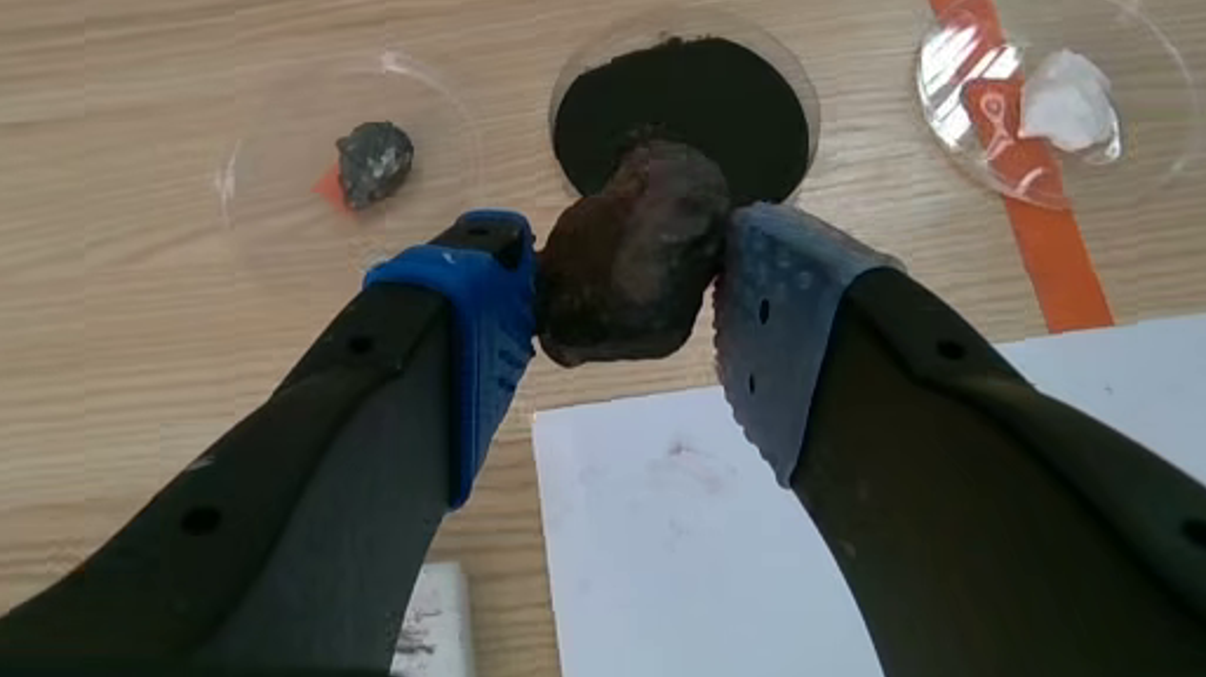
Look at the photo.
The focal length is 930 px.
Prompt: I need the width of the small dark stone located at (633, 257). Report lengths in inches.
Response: About 1.0 inches, judging by the image.

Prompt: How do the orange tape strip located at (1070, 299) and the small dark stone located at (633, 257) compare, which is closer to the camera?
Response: The small dark stone sits closer.

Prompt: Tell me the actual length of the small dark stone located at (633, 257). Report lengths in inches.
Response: Estimated 1.5 inches.

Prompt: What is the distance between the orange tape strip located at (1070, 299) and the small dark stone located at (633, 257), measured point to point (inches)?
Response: Estimated: 8.1 inches.

